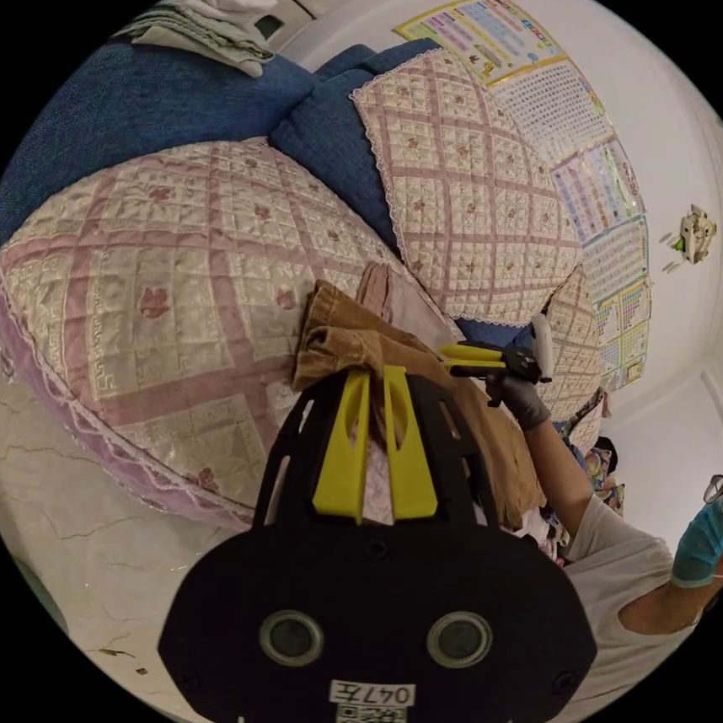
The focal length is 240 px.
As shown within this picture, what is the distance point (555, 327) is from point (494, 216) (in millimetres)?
1020

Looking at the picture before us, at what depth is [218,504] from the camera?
29.0 centimetres

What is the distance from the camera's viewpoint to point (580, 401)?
1820mm

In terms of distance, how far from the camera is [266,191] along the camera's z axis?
0.599 metres

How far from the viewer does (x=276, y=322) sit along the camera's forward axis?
1.525 feet

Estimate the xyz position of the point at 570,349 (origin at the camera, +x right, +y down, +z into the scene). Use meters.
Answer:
(1.716, -0.112, 1.470)

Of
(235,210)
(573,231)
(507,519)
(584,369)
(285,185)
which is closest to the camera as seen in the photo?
(235,210)

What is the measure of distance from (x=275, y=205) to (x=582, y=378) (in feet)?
8.819

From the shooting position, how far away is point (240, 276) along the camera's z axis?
1.431ft

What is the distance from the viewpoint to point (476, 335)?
54.04 inches

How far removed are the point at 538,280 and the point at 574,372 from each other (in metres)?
1.110

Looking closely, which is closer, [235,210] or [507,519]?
[235,210]

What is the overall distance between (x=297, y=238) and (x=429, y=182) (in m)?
0.675

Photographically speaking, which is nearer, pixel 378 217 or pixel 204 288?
pixel 204 288

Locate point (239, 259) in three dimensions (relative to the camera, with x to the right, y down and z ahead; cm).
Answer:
(-26.4, -21.6, 44.9)

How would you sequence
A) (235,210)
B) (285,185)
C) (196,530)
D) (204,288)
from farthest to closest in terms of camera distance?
(285,185), (235,210), (204,288), (196,530)

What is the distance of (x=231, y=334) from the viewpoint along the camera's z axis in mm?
382

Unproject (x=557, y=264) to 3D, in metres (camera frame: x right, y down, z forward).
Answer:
(1.237, -0.639, 1.112)

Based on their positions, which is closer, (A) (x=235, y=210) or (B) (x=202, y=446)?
(B) (x=202, y=446)

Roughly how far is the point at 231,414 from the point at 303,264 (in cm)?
43.0

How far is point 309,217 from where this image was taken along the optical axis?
709 millimetres

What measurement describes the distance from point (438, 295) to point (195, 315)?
110.5 cm

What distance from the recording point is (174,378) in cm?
29.1
